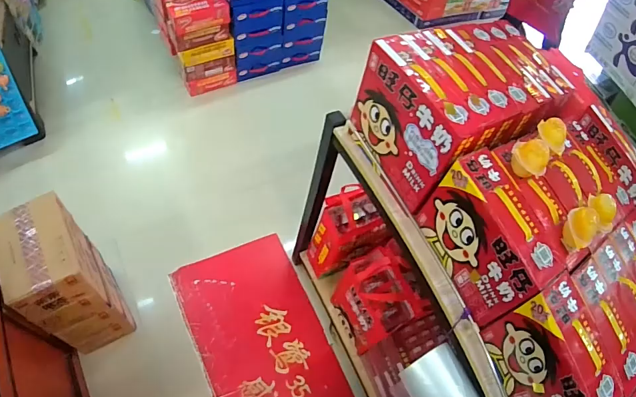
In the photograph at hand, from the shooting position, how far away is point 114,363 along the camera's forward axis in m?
1.30

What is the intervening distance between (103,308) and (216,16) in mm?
1392

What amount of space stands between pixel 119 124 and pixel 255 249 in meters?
0.94

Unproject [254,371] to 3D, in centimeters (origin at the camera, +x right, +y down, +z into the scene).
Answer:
(-21.1, 64.3, 142.5)

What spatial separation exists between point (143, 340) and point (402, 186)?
1136mm

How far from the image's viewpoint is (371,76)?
2.710 feet

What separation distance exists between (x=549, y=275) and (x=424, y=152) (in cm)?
32.7

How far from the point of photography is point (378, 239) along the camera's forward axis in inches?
52.55

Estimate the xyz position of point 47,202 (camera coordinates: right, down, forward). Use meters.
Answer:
(-0.775, 0.009, 1.003)

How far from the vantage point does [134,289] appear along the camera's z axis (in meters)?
1.53

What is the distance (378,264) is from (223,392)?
72.7 cm

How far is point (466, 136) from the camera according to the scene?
695 mm

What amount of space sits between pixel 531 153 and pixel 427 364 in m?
0.46

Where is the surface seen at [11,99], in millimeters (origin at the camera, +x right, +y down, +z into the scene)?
(-1357, -478, 1444)

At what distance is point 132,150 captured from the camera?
1.76m

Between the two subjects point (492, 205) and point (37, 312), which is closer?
point (492, 205)

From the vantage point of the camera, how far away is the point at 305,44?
86.26 inches

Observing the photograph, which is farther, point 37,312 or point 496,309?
point 37,312

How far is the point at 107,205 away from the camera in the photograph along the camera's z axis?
1.66m

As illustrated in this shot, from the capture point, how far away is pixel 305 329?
5.042 feet
